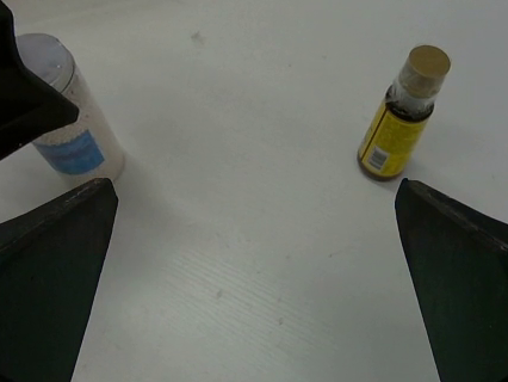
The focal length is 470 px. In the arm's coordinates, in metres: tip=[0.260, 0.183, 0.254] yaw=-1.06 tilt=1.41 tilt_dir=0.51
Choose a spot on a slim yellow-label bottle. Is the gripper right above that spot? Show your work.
Slim yellow-label bottle: at (400, 118)
Going straight down, the gripper lands at: (258, 322)
Offset right in the picture ≈ 0.105 m
Offset up in the picture ≈ 0.124 m
Picture right, in the arm's axes = (cos(yaw), sin(yaw)) = (cos(-1.06), sin(-1.06)) = (0.489, -0.872)
Picture up, in the arm's axes = (-sin(yaw), cos(yaw)) = (0.872, 0.489)
Move = offset right * picture right + offset up * picture up = 0.105 * (0.489, -0.872) + 0.124 * (0.872, 0.489) = (0.159, -0.031) m
Target = tip + move = (0.260, 0.183) + (0.159, -0.031) = (0.419, 0.152) m
Distance to move = sqrt(0.159^2 + (-0.031)^2) = 0.162 m
Lined up (within 0.02 m)? 0.162 >= 0.02, so no
